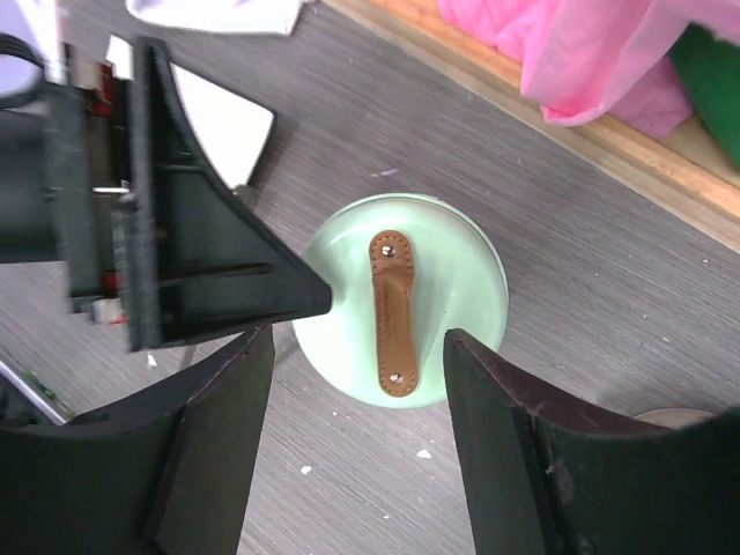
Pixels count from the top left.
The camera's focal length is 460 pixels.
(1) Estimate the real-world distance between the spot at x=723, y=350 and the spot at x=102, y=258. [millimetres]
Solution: The actual distance between the spot at x=723, y=350 and the spot at x=102, y=258 is close to 392 millimetres.
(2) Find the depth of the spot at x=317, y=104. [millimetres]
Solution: The spot at x=317, y=104 sits 420 millimetres from the camera.
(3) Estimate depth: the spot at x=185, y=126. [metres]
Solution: The estimated depth of the spot at x=185, y=126 from the camera is 0.145 metres.
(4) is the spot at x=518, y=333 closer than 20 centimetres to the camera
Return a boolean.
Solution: false
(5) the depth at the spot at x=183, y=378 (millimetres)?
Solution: The z-distance from the camera to the spot at x=183, y=378 is 97 millimetres.
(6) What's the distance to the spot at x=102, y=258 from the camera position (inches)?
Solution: The spot at x=102, y=258 appears at a camera distance of 6.5 inches.
